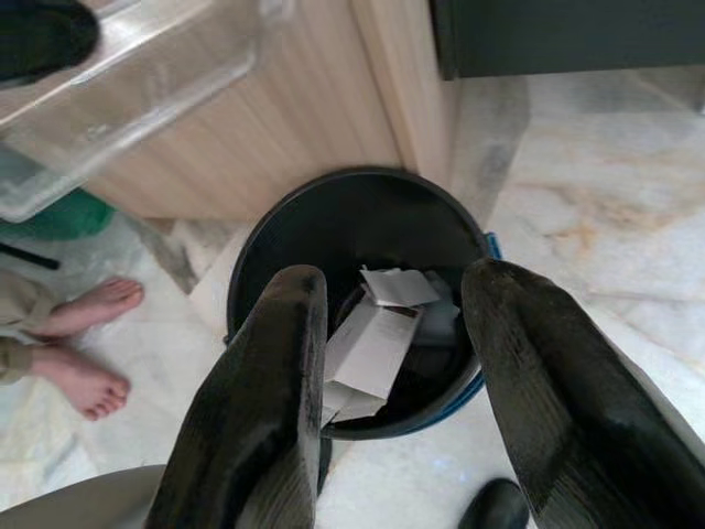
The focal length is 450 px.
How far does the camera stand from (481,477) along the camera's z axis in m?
0.63

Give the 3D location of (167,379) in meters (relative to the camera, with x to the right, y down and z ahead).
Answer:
(-0.341, 0.234, 0.846)

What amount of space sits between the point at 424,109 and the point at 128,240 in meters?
0.75

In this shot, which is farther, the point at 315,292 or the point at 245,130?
the point at 245,130

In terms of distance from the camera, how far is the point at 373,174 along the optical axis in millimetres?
495

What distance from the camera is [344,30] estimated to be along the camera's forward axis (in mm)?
312

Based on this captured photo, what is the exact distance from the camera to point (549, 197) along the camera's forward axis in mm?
738

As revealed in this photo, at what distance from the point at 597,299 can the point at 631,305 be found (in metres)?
0.05

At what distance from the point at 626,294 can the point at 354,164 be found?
0.47 m

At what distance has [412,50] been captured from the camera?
0.42 metres

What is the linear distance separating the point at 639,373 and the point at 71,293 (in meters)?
1.11

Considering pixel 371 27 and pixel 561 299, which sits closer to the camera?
pixel 561 299

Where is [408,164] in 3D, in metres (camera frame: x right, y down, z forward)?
(0.067, -0.101, 0.490)

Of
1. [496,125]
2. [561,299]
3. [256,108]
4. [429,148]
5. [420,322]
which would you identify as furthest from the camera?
[496,125]

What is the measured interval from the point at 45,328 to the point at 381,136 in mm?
791

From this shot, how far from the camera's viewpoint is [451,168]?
0.78m

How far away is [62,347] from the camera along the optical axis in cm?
88.8

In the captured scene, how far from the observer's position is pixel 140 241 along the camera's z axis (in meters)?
0.96

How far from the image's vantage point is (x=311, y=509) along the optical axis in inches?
2.61

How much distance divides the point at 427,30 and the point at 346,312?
407mm

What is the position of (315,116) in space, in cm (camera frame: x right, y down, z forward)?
(-3.0, -13.2, 41.9)

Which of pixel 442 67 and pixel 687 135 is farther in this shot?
pixel 687 135

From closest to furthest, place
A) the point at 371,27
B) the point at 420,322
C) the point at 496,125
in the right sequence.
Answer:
the point at 371,27 < the point at 420,322 < the point at 496,125
